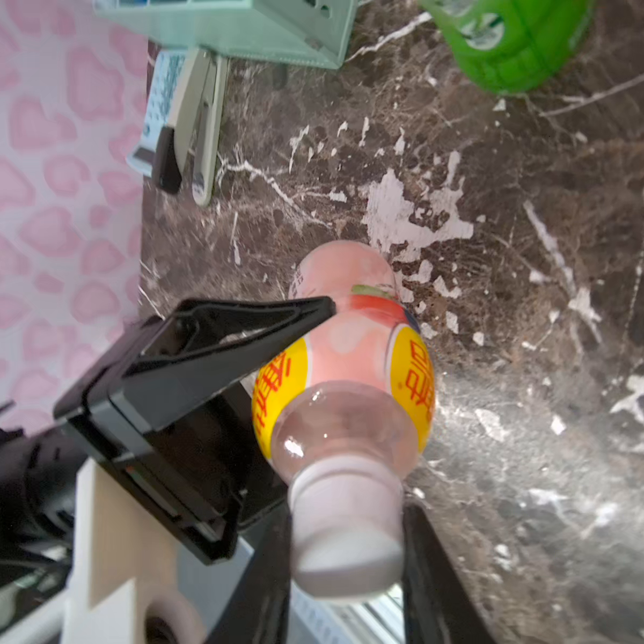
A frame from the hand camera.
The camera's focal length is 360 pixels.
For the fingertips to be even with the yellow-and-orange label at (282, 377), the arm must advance 1.6 in.
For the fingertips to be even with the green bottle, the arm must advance 5.7 in.
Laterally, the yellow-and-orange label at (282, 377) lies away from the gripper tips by 0.9 in left.
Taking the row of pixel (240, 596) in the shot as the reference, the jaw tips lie above it.
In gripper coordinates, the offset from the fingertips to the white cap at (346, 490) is 0.0 in left, 0.6 in up and 0.1 in back.
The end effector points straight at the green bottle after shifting 3.0 in right and 4.8 in up.
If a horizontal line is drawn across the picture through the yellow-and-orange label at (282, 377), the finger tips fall below it.
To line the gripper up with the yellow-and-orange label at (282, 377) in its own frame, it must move 0.7 in up.
